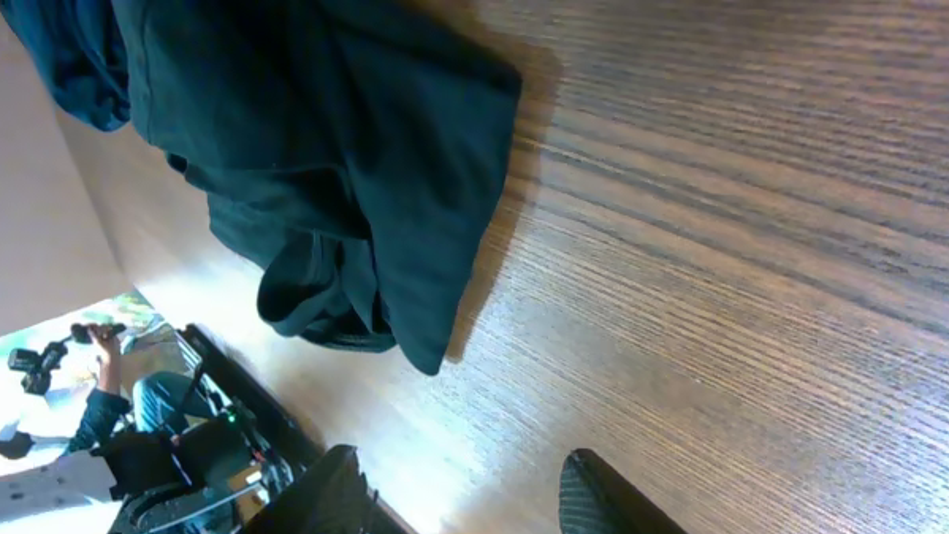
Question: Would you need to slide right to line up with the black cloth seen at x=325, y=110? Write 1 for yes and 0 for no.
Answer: 0

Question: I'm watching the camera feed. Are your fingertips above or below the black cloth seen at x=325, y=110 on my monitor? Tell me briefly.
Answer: In the image, the fingertips are below the black cloth seen at x=325, y=110.

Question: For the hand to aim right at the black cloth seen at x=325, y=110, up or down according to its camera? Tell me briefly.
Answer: Needs to go up.

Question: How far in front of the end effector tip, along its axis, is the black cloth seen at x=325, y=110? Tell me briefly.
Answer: 14.1 cm from the fingertips.

